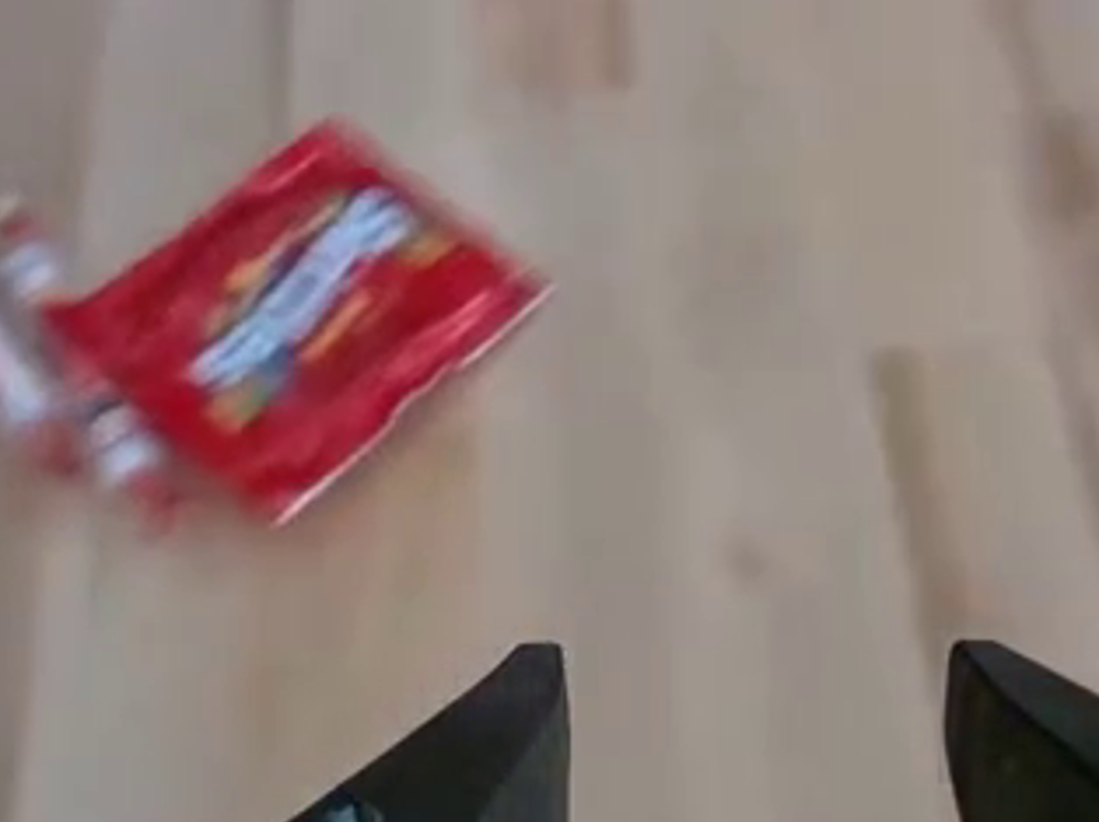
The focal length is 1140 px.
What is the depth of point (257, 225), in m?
0.252
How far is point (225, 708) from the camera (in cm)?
22.1
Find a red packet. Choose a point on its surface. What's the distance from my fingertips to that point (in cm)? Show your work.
Where the fingertips would meet: pixel (792, 705), depth ≈ 10.9 cm
Red packet: pixel (323, 292), depth ≈ 24.8 cm
Forward = object depth − fingertip depth = 24.8 − 10.9 = 13.9 cm
Right of the fingertips ≈ -8.9 cm
Down from the fingertips ≈ -6.6 cm
Straight-line distance = √(forward² + right² + down²) = √(13.9² + (-8.9)² + (-6.6)²) = 17.8 cm
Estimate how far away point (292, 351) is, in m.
0.242
